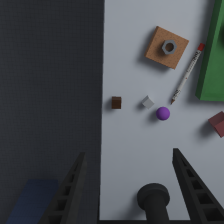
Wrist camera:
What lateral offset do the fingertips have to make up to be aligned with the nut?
My estimate is 3.6 inches to the right.
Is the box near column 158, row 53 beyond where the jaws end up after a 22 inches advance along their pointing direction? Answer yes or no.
no
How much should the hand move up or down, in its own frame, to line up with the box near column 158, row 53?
Move 1.6 inches up.
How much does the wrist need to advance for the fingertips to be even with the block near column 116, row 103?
Approx. 11.1 inches.
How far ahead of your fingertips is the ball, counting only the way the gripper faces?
Estimated 10.9 inches.
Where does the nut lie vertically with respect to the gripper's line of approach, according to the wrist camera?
A correction of 2.0 inches up.
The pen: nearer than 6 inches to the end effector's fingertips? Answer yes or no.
no
